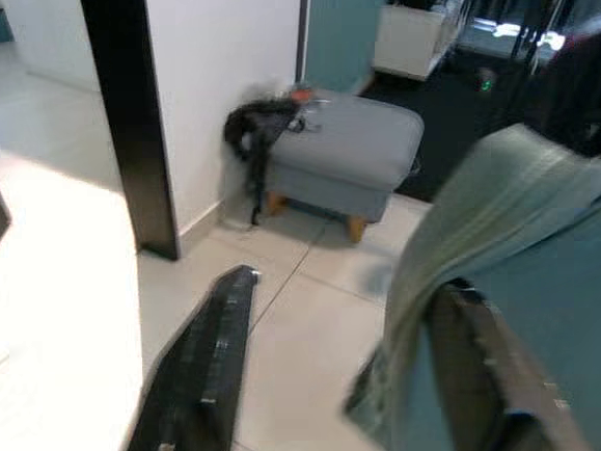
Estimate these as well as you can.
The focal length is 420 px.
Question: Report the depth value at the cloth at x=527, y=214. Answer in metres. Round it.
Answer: 0.10 m

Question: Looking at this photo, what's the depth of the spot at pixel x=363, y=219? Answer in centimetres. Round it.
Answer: 131 cm

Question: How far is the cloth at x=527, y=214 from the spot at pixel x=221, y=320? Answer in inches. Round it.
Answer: 3 in

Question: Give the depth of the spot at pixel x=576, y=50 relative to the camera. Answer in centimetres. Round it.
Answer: 89 cm

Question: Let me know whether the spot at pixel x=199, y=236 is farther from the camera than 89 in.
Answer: No

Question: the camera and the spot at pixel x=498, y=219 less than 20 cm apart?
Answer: Yes

